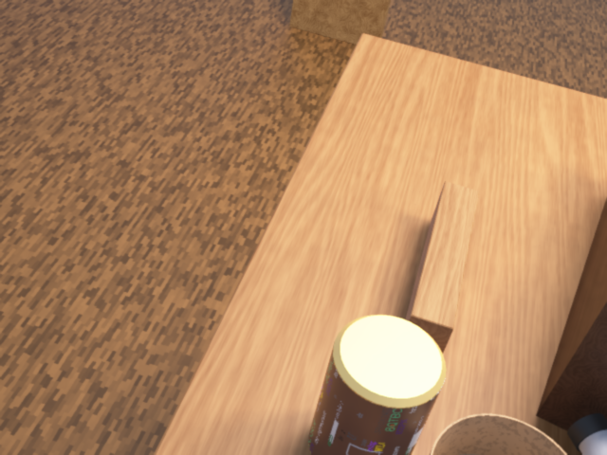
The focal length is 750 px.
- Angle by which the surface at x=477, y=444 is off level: 86 degrees
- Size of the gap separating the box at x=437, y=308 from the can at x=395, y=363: 5.9 centimetres
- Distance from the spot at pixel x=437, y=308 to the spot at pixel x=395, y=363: 13.3 centimetres
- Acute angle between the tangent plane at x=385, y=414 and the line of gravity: 0 degrees
